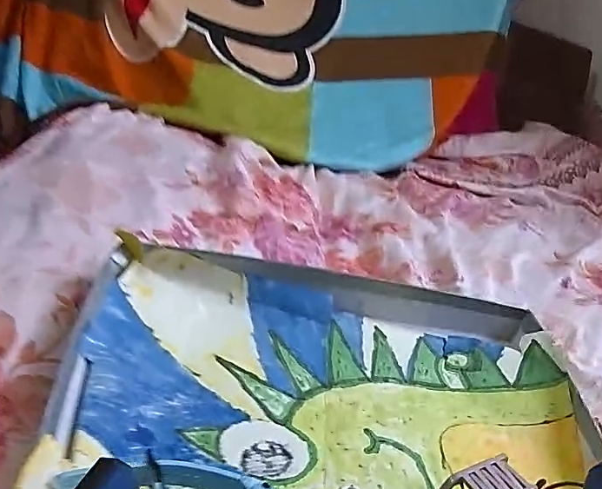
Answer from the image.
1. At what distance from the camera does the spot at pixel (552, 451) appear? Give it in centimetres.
33.7 centimetres
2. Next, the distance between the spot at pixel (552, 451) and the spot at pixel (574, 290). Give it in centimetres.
41.4 centimetres
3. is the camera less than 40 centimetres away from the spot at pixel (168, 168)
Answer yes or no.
No
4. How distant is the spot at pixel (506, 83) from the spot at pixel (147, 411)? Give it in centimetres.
168.4 centimetres
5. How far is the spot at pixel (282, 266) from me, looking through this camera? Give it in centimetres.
40.6 centimetres
